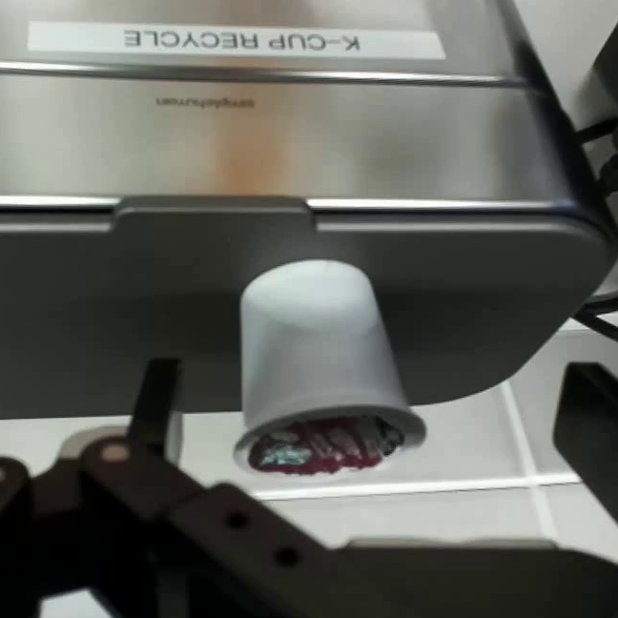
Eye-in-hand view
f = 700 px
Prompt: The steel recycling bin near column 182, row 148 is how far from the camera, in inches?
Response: 7.0in.

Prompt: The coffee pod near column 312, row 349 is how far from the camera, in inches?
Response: 6.7in.

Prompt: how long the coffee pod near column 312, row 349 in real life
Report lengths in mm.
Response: 57mm.

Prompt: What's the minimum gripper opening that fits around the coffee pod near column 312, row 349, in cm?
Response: 3.9cm.

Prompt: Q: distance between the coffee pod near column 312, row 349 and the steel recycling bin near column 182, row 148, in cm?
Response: 6.0cm.

